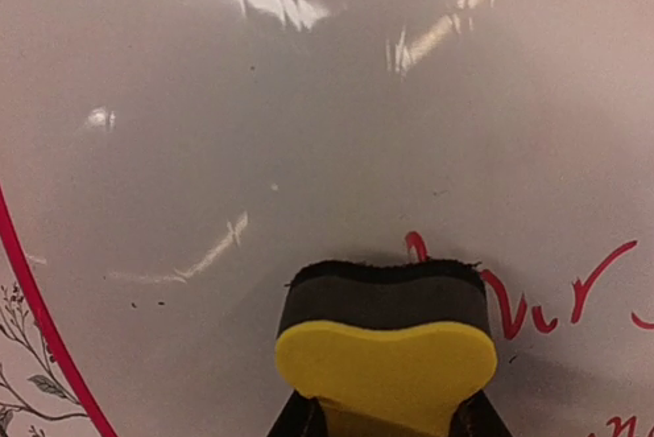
gripper-frame offset to the pink strip @ (3, 221) ... 4.1 inches left, 1.3 inches up and 0.5 inches forward
